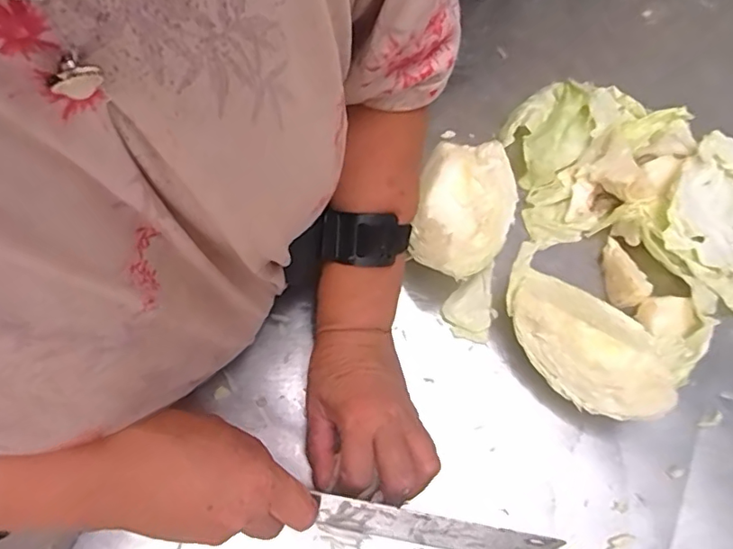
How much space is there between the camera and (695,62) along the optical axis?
57.5 cm

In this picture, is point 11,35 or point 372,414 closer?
point 11,35

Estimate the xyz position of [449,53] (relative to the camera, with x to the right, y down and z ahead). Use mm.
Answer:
(50, -134, 341)

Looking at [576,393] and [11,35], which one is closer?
[11,35]

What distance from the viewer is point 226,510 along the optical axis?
29.1 cm

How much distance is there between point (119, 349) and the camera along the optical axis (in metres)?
0.23

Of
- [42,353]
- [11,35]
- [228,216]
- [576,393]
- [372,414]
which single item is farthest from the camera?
[576,393]

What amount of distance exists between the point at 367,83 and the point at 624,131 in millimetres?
309

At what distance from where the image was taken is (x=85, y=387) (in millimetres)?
221

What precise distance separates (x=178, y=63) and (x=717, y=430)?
466 millimetres

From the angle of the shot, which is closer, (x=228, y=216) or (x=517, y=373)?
(x=228, y=216)

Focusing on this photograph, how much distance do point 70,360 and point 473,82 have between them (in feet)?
1.55

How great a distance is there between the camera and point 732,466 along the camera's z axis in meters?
0.43

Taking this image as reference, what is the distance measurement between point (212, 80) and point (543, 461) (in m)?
0.37

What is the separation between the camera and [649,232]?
1.525ft

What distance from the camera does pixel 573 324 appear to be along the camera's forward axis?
40.2cm

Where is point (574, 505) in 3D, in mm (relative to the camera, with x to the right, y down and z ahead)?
(152, 170, 409)

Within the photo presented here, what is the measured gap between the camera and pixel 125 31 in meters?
0.15

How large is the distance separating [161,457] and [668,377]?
1.135 feet

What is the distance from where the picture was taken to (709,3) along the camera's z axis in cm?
60.4

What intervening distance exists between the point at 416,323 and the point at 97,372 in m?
0.28

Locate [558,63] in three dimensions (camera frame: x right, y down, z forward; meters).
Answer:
(0.188, -0.207, 0.559)

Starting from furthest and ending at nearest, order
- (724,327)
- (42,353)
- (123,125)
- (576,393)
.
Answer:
(724,327) → (576,393) → (42,353) → (123,125)
